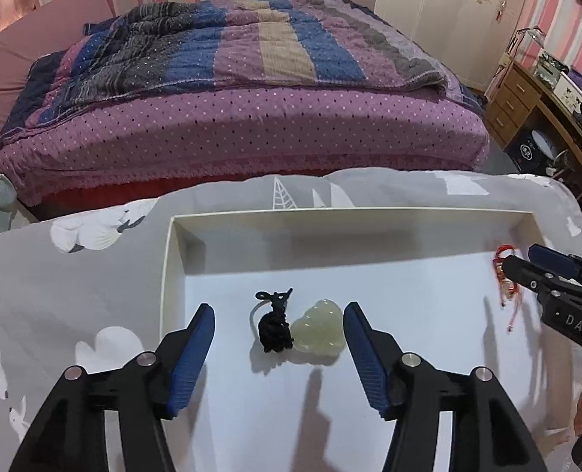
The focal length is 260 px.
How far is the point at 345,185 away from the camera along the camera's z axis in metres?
0.205

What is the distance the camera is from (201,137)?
0.727 metres

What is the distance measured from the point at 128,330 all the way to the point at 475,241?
0.900ft

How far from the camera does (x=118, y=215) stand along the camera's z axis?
17.5cm

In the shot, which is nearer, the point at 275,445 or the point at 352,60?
the point at 275,445

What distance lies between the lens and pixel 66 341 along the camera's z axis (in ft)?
0.407

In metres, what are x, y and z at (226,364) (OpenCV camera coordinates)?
(-0.037, 0.075, 0.138)

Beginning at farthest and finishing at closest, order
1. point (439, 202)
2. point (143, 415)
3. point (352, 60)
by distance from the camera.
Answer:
point (352, 60)
point (439, 202)
point (143, 415)

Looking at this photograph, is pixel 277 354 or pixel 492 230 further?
pixel 492 230

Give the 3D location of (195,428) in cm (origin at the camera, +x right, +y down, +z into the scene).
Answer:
(-5.4, 11.2, 11.6)

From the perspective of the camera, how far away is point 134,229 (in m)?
0.170

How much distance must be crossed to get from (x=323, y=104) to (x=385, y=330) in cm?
73.4

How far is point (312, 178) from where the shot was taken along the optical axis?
0.203 metres

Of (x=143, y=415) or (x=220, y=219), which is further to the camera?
(x=220, y=219)

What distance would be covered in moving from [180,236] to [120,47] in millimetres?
1370

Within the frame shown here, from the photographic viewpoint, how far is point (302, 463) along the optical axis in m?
0.112

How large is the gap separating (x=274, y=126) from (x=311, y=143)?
0.460 feet

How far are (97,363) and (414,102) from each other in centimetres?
102.6

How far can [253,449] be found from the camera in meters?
0.115

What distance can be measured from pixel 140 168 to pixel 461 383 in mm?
936

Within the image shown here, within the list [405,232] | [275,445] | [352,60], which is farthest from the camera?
[352,60]

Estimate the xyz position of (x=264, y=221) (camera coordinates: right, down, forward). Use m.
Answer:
(-0.015, -0.009, 0.155)

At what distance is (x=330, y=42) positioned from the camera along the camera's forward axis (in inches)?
33.49
